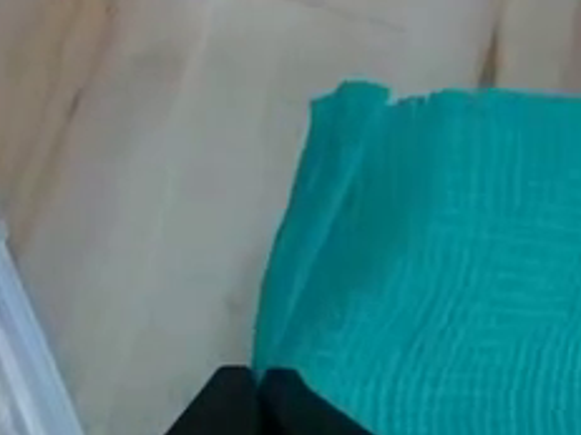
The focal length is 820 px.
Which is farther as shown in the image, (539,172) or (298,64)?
(298,64)

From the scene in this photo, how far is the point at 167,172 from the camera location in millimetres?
159

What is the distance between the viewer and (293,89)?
170 mm

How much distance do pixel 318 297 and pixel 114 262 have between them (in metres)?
0.04

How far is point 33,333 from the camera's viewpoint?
143 millimetres

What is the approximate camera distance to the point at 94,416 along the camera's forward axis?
0.14 meters

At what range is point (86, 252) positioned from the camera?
150mm

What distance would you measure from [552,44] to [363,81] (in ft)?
0.17

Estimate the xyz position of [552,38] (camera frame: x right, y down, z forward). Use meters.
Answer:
(0.054, -0.038, 0.184)

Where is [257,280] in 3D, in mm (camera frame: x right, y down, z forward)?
(-7, 12, 154)

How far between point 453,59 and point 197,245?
6.8 centimetres

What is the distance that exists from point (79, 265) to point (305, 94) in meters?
0.06

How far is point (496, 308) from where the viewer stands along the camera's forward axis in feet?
0.47

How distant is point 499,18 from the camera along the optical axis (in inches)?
7.24

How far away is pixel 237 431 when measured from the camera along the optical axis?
3.29 inches

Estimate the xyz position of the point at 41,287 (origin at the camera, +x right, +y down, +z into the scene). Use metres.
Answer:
(-0.046, 0.013, 0.146)

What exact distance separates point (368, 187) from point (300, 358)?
1.31 inches

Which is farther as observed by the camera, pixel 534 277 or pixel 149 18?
pixel 149 18

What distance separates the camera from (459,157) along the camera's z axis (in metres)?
0.15
